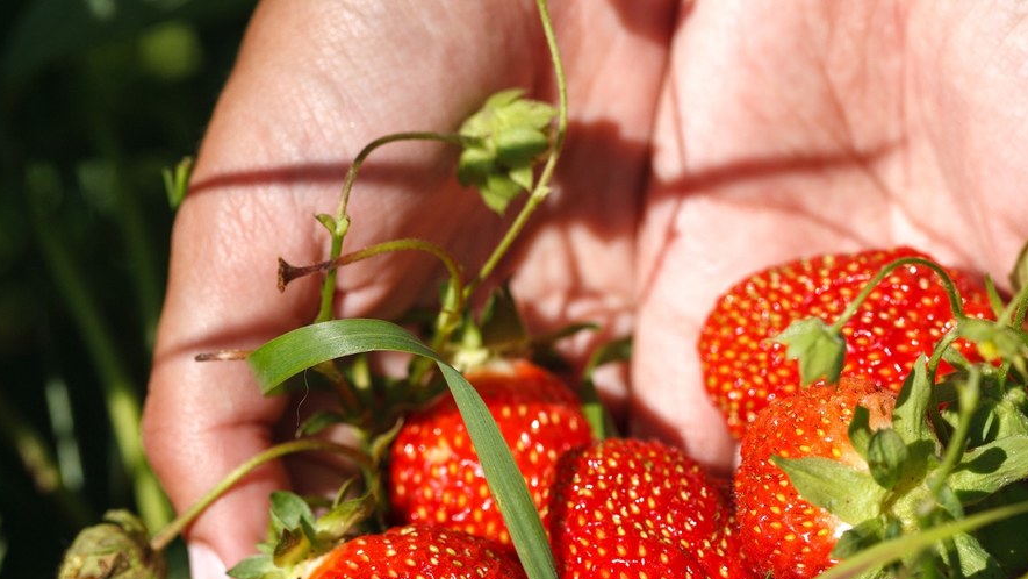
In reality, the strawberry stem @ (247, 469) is 0.002 m wide.
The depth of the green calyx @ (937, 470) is 0.252 m.
